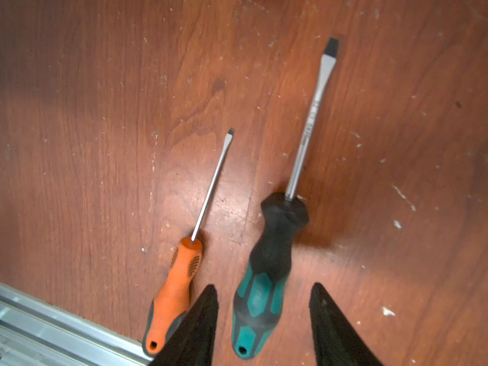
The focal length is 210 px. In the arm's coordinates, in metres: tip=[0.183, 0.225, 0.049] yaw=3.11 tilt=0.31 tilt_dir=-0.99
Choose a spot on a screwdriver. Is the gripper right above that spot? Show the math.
Screwdriver: at (258, 301)
Going straight down, the gripper lands at: (267, 277)
Error right in the picture: about -0.004 m
Error up in the picture: about -0.010 m
Picture right, in the arm's axes = (cos(yaw), sin(yaw)) = (cos(3.11), sin(3.11)) = (-1.000, 0.032)
Picture up, in the arm's axes = (-sin(yaw), cos(yaw)) = (-0.032, -1.000)
Move = error right * picture right + error up * picture up = -0.004 * (-1.000, 0.032) + (-0.010) * (-0.032, -1.000) = (0.004, 0.010) m
Target = tip + move = (0.183, 0.225) + (0.004, 0.010) = (0.187, 0.235) m
Length of the move = sqrt(0.004^2 + 0.010^2) = 0.011 m
Lined up (within 0.02 m)? 0.011 < 0.02, so yes
